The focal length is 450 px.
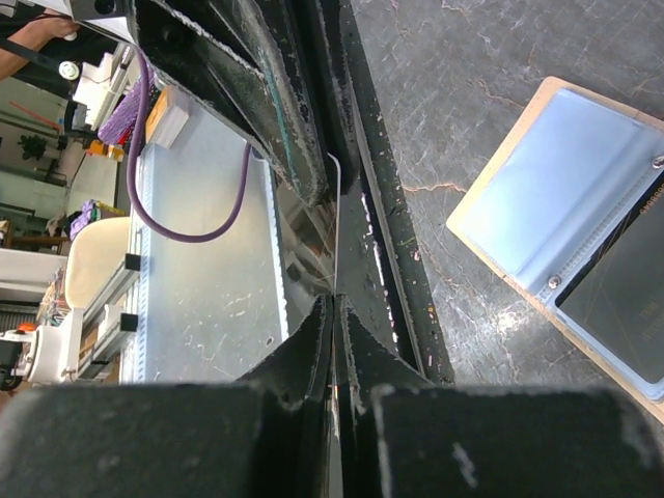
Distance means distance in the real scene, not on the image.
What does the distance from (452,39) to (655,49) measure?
13.7cm

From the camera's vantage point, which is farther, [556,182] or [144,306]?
[144,306]

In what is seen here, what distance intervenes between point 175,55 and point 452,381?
221 millimetres

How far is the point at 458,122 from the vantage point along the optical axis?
0.984 feet

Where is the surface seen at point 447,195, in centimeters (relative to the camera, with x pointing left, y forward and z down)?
(-7.6, 29.4, -3.5)

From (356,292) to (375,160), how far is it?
4.20 inches

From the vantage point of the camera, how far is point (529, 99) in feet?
0.859

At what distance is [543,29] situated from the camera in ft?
0.866

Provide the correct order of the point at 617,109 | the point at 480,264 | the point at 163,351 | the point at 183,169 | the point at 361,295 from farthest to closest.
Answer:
the point at 183,169, the point at 163,351, the point at 361,295, the point at 480,264, the point at 617,109

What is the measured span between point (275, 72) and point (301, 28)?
1.2 centimetres

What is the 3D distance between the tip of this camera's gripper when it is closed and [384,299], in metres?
0.172

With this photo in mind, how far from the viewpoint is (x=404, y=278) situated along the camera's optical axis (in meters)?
0.315

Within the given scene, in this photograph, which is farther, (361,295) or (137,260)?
(137,260)

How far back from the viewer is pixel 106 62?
1.227 meters

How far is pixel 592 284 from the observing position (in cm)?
20.6

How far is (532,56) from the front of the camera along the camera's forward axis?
0.872ft

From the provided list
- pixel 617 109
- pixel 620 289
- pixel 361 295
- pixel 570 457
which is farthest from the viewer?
pixel 361 295

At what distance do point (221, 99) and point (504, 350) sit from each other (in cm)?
19.3

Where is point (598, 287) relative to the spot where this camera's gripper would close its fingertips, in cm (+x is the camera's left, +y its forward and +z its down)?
(-12.2, 5.5, 0.0)

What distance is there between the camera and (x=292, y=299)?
1.309 ft

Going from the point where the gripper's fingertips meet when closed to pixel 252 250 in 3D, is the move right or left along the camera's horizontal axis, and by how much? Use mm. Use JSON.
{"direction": "left", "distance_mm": 84}

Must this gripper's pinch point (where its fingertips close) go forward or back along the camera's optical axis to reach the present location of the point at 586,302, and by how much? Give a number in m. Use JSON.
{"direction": "forward", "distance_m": 0.057}

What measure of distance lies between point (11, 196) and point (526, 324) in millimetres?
5500

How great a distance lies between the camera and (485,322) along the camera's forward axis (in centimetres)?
25.5

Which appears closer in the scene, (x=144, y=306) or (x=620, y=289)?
(x=620, y=289)

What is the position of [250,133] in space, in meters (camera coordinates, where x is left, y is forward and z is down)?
(0.025, 0.138, -0.036)

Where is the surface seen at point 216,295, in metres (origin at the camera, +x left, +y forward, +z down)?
(0.133, 0.518, 0.053)
